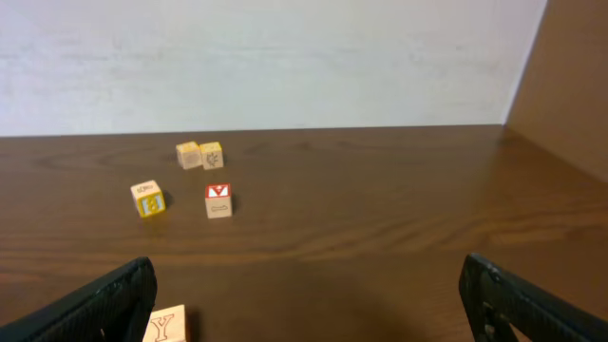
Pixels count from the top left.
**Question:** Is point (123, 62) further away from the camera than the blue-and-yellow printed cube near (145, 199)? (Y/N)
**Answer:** Y

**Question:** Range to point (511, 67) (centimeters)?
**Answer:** 59.9

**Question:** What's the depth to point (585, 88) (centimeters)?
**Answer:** 49.7

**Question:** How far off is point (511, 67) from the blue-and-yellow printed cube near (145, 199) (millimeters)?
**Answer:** 683

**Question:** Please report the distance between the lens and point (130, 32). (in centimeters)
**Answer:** 49.5

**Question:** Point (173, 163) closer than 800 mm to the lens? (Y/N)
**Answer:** Y

